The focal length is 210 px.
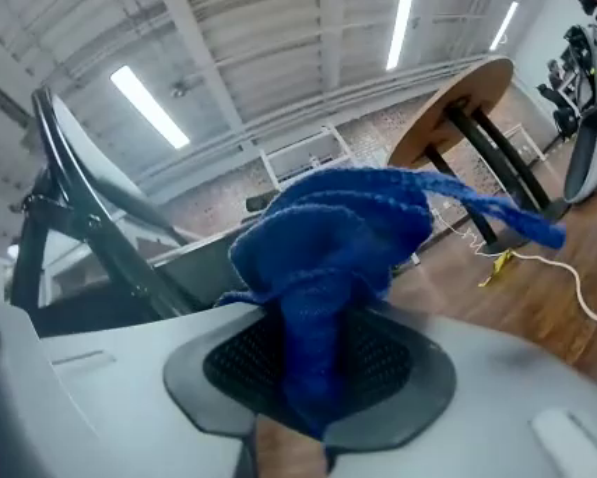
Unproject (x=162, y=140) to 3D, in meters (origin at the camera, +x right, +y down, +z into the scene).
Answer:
(-2.085, -1.388, 2.664)

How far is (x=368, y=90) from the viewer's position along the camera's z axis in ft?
9.319

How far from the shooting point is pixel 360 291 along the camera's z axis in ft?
0.289

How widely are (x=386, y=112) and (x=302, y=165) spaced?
1.926 metres

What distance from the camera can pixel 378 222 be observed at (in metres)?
0.080

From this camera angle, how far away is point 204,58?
158.3 cm

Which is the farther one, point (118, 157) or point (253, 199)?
point (118, 157)

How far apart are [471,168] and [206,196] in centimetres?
435.7

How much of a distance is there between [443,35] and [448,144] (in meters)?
3.458

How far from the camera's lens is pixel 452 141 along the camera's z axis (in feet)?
3.914

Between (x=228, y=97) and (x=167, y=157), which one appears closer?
(x=228, y=97)

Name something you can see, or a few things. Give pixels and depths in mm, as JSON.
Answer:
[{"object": "round wooden table", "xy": [464, 104], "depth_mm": 748}]

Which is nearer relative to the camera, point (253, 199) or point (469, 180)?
point (253, 199)

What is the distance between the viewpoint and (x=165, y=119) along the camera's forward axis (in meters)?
1.872

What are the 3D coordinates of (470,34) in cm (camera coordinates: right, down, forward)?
(349.2, -391.3, 215.3)

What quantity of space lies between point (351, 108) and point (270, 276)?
389.0 cm

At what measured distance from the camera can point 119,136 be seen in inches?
88.23

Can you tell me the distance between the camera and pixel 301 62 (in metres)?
2.318
